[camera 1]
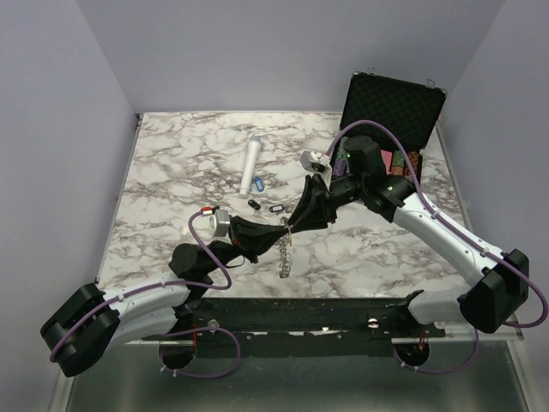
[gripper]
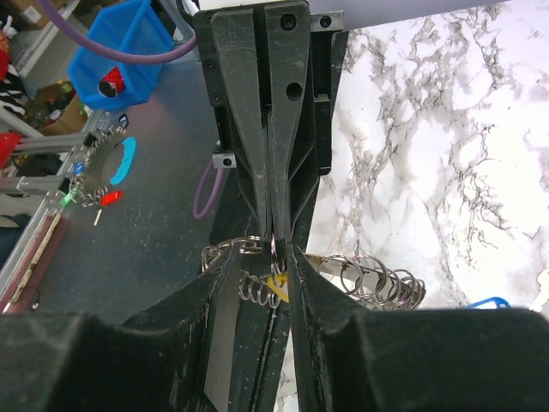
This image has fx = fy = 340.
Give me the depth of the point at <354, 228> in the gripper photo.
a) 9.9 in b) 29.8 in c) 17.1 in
c)
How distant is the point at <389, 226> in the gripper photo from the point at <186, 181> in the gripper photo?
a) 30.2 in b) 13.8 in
b)
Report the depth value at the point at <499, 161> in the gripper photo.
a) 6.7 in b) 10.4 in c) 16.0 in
c)
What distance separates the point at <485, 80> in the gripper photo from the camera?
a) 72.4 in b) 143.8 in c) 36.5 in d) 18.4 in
d)
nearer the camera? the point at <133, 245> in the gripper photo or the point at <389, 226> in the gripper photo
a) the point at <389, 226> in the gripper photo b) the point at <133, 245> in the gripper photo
a)
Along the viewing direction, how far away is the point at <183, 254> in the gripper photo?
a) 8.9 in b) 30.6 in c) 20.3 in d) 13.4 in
c)
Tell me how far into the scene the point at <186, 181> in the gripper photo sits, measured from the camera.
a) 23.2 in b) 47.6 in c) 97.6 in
a)
